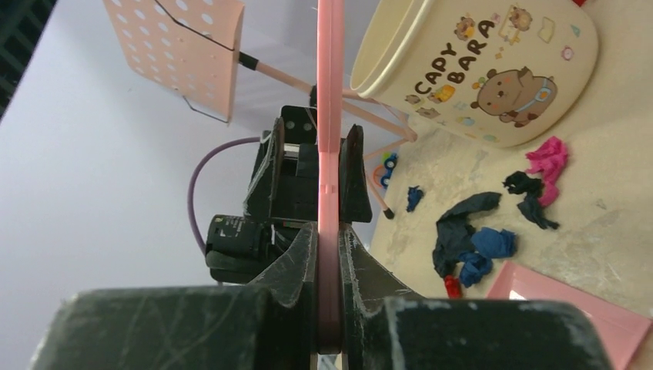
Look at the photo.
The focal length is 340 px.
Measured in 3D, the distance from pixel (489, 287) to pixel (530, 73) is 26.5 centimeters.
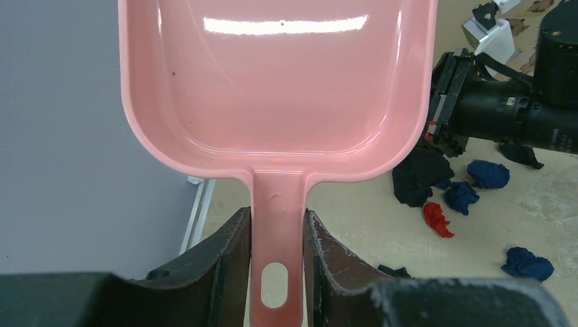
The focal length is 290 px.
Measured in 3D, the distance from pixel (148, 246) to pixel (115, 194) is 11.9 centimeters.
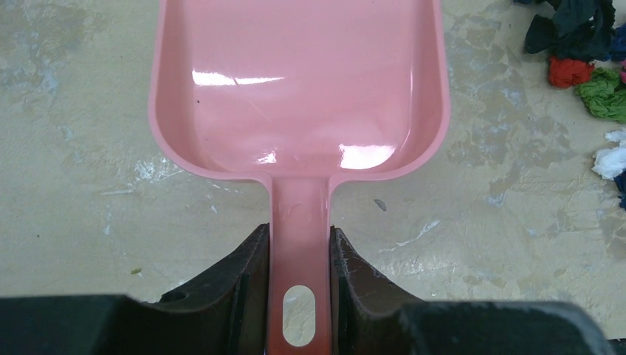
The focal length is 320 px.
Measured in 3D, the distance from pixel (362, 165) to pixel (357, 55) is 6.0 centimeters.
